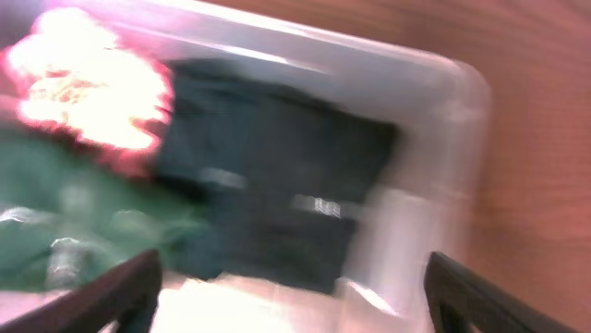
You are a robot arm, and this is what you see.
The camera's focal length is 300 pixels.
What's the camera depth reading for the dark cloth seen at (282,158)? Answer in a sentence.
The dark cloth seen at (282,158) sits 0.271 m from the camera.
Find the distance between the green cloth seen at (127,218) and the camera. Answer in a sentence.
The camera is separated from the green cloth seen at (127,218) by 0.265 m.
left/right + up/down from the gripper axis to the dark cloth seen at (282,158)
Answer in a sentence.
Aligning the claw with the dark cloth seen at (282,158) in the gripper's frame takes 0.011 m to the left and 0.036 m down.
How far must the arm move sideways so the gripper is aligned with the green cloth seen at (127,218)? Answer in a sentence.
The lateral offset of the green cloth seen at (127,218) from the gripper fingertips is 0.147 m to the left.
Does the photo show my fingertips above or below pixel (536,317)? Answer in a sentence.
The fingertips appear above pixel (536,317) in the photo.
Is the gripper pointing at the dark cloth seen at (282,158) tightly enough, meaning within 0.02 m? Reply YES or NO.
NO
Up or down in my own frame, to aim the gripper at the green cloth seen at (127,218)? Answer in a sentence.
To aim directly at the green cloth seen at (127,218), the end effector must shift, in its own frame, down.
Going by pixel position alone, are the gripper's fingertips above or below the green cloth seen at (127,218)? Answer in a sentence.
In the shot, the gripper's fingertips are below the green cloth seen at (127,218).
